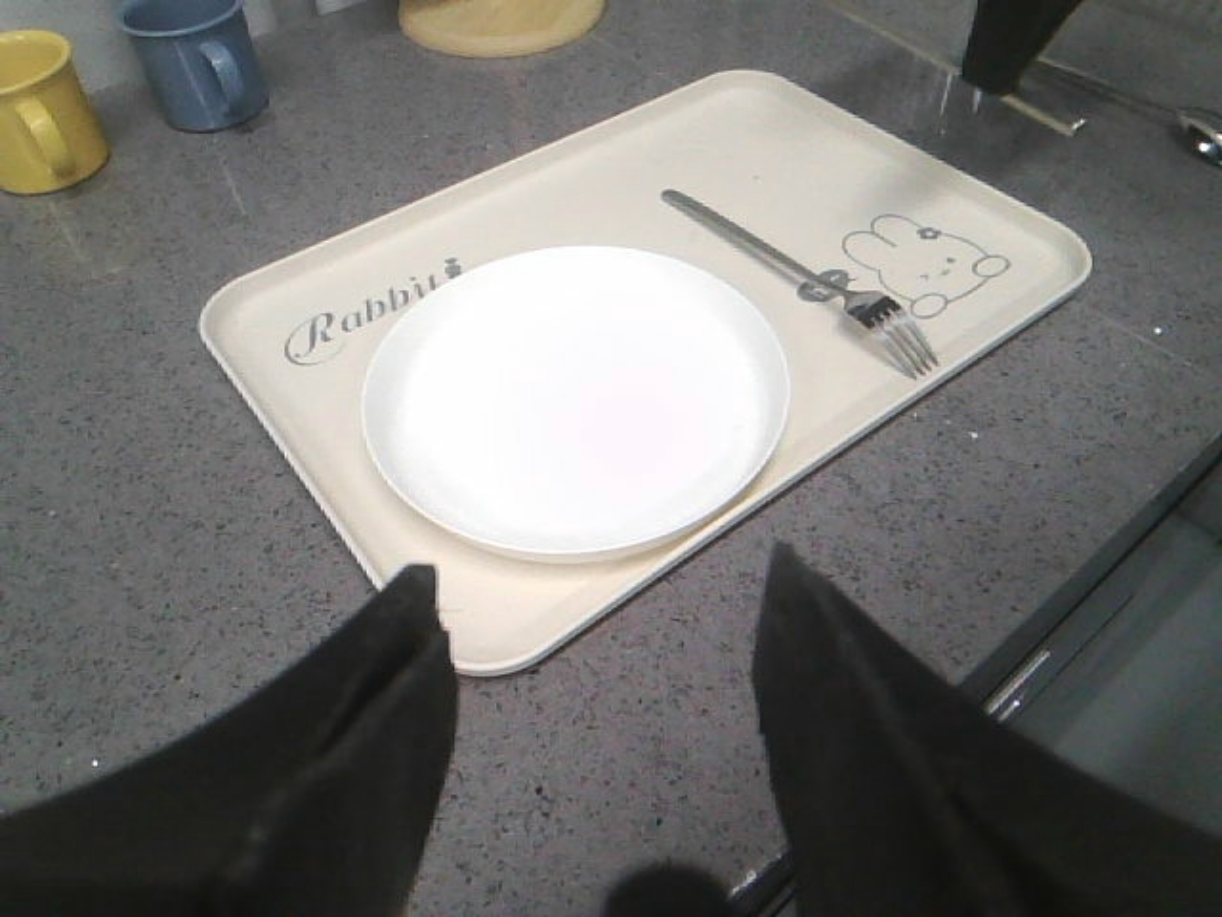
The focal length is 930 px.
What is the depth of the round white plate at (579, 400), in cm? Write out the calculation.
Actual size ≈ 18.0 cm
Opposite edges: (363, 404), (787, 404)
Size in the image = 787 − 363 = 424 px
Distance from the camera = focal length × actual size / size in the image = 930 × 18.0 / 424 = 39.5 cm
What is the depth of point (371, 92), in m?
0.619
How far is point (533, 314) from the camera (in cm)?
45.2
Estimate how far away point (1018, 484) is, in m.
0.378
